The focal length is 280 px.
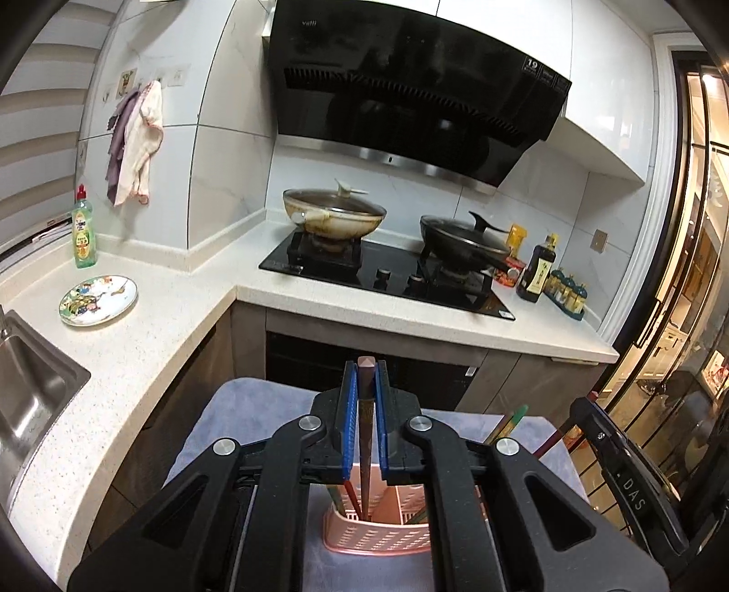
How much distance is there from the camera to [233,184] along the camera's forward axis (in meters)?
0.740

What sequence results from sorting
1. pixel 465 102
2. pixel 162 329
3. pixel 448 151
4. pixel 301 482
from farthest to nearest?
pixel 448 151 → pixel 465 102 → pixel 162 329 → pixel 301 482

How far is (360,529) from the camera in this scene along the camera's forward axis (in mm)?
182

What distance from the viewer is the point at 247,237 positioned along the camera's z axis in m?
0.888

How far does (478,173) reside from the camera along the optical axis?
948mm

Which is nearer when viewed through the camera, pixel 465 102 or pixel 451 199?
pixel 465 102

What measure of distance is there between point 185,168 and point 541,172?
1350mm

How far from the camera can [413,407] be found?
0.297 feet

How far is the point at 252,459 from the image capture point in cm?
6.7

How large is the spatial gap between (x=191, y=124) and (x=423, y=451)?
691 millimetres

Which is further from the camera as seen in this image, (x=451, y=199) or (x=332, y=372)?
(x=451, y=199)

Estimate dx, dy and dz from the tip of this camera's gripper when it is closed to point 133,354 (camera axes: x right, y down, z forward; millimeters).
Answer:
(-374, 60, 199)

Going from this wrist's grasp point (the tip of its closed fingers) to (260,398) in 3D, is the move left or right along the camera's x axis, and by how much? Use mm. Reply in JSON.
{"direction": "left", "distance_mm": 177}

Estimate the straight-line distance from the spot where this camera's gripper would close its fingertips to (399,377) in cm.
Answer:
65.8

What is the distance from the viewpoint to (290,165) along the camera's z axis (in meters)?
1.025

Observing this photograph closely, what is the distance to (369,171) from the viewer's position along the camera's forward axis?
1039 mm

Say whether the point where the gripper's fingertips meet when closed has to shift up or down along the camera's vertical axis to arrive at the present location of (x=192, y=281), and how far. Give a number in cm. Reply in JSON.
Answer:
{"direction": "up", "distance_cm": 6.7}

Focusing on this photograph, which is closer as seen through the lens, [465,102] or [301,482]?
[301,482]

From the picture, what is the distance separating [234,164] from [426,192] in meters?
0.738

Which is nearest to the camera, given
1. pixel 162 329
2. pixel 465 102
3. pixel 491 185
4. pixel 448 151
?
pixel 162 329

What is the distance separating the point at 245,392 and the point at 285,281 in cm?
31.8

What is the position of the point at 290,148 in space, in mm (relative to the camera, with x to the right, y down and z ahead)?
(-301, -593, 989)

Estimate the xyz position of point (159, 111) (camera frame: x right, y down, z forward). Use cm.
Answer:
(-47.2, -42.1, 40.3)

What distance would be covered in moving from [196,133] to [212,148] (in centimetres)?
9.0

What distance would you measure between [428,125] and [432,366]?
787mm

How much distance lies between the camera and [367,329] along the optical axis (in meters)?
0.669

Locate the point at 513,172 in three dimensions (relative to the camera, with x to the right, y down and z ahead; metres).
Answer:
(0.649, -0.539, 1.019)
